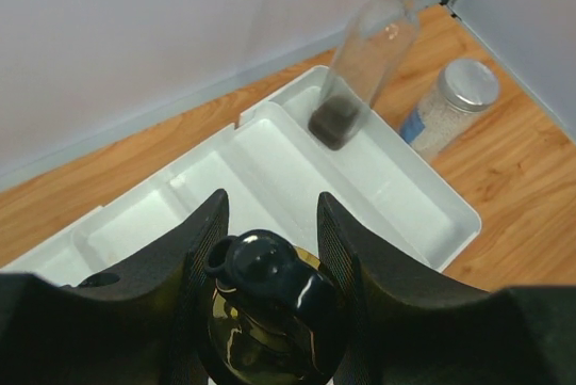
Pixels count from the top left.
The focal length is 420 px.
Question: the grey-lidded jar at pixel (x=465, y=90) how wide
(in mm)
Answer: 55 mm

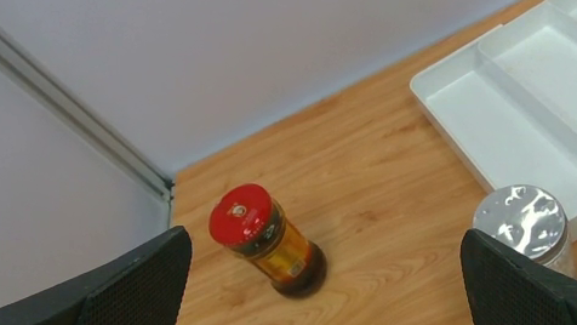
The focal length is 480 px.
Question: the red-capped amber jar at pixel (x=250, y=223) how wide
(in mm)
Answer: 53 mm

